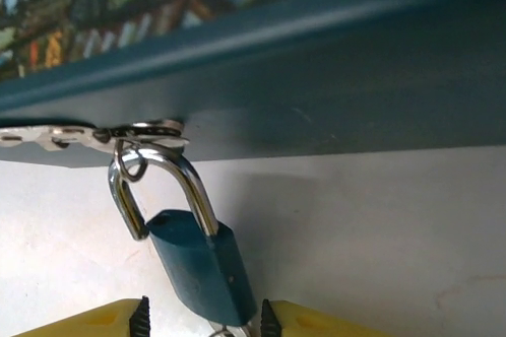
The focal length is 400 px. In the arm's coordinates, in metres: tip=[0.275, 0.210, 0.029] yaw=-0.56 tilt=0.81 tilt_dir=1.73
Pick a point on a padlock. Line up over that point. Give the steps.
Padlock: pixel (200, 273)
Spot straight below the gripper: (208, 318)
Gap right in the picture ~ 0.002 m
Gap up in the picture ~ 0.012 m
Picture right, in the arm's axes = (cos(yaw), sin(yaw)) = (cos(-0.56), sin(-0.56)) = (0.847, -0.531)
Picture up, in the arm's axes = (-sin(yaw), cos(yaw)) = (0.531, 0.847)
Move = gap right * picture right + gap up * picture up = 0.002 * (0.847, -0.531) + 0.012 * (0.531, 0.847) = (0.008, 0.009) m
New position = tip + move = (0.275, 0.210) + (0.008, 0.009) = (0.283, 0.219) m
Distance to move = sqrt(0.008**2 + 0.009**2) = 0.012 m
Lined up before moving (within 0.02 m)? 0.012 < 0.02, so yes
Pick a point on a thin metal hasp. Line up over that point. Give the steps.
Thin metal hasp: pixel (81, 134)
Spot straight below the gripper: (208, 318)
Gap right in the picture ~ -0.003 m
Gap up in the picture ~ 0.038 m
Picture right, in the arm's axes = (cos(yaw), sin(yaw)) = (cos(-0.56), sin(-0.56)) = (0.847, -0.531)
Picture up, in the arm's axes = (-sin(yaw), cos(yaw)) = (0.531, 0.847)
Move = gap right * picture right + gap up * picture up = -0.003 * (0.847, -0.531) + 0.038 * (0.531, 0.847) = (0.018, 0.034) m
New position = tip + move = (0.275, 0.210) + (0.018, 0.034) = (0.293, 0.244) m
Distance to move = sqrt(0.018**2 + 0.034**2) = 0.038 m
Lined up before moving (within 0.02 m)? 0.038 >= 0.02, so no
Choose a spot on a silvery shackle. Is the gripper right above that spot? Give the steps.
Silvery shackle: pixel (167, 188)
Spot straight below the gripper: (208, 318)
Gap right in the picture ~ -0.027 m
Gap up in the picture ~ 0.034 m
Picture right, in the arm's axes = (cos(yaw), sin(yaw)) = (cos(-0.56), sin(-0.56)) = (0.847, -0.531)
Picture up, in the arm's axes = (-sin(yaw), cos(yaw)) = (0.531, 0.847)
Move = gap right * picture right + gap up * picture up = -0.027 * (0.847, -0.531) + 0.034 * (0.531, 0.847) = (-0.005, 0.043) m
New position = tip + move = (0.275, 0.210) + (-0.005, 0.043) = (0.270, 0.253) m
Distance to move = sqrt((-0.005)**2 + 0.043**2) = 0.043 m
Lined up (within 0.02 m)? 0.043 >= 0.02, so no
